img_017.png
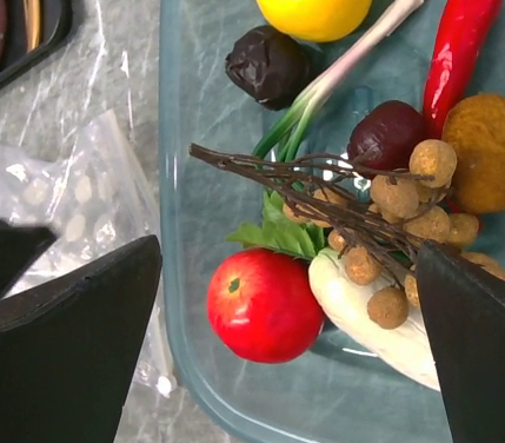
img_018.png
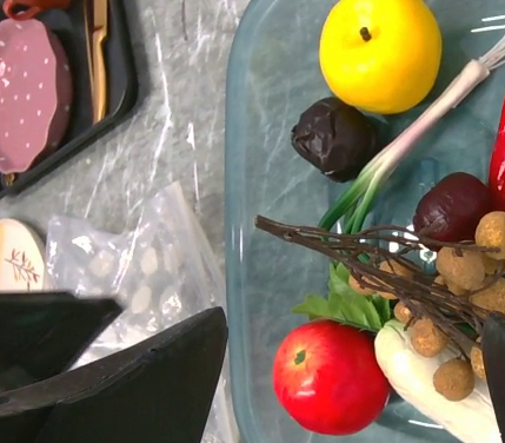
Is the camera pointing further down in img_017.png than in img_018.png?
yes
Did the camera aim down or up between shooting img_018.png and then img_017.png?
down
